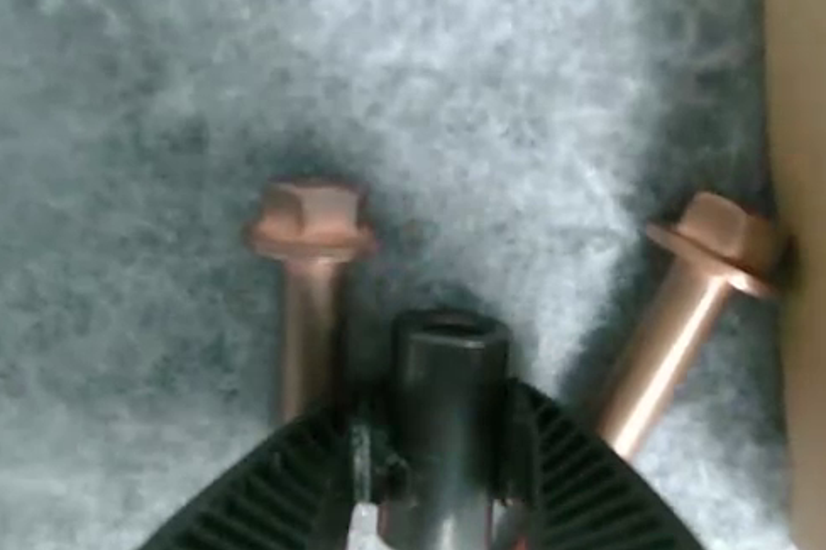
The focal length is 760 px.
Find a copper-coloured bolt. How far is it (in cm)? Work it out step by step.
Pixel: (312, 227)
Opposite edges: (298, 180), (337, 379)
Span in the image = sqrt((337 - 298)^2 + (379 - 180)^2) = 203 px
Physical span: about 3.0 cm
Distance = focal length * physical span / span in the image = 760 * 3.0 / 203 = 11.2 cm
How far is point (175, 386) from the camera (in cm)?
11.8
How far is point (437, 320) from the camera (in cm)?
10.7
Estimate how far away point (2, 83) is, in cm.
10.9
